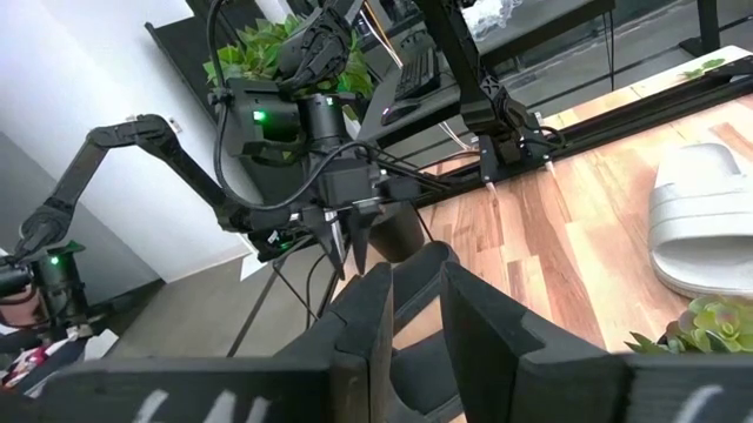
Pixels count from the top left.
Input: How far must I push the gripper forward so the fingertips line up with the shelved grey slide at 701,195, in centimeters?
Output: About 28.9 cm
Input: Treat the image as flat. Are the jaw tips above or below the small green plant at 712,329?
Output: Above
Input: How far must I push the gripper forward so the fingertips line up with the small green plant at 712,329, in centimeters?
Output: About 13.1 cm
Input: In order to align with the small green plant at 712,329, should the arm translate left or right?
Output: Right
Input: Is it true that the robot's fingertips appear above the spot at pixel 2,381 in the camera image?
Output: Yes
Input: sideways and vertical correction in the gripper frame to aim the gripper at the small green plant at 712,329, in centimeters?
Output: 22.8 cm to the right and 12.1 cm down
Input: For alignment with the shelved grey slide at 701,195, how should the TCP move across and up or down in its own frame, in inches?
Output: 13.0 in to the right and 2.7 in down
